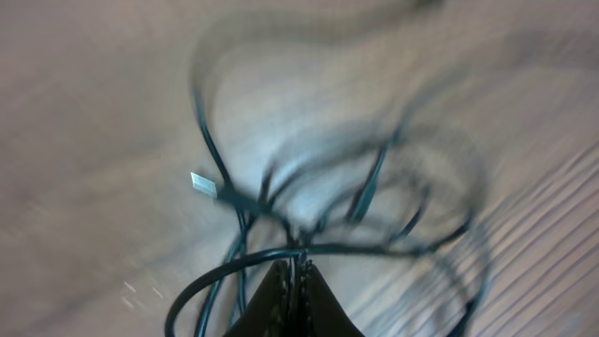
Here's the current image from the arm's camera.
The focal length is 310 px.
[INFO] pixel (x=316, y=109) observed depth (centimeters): 24.3
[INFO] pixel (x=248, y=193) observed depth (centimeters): 22.5
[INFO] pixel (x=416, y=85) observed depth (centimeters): 25.2
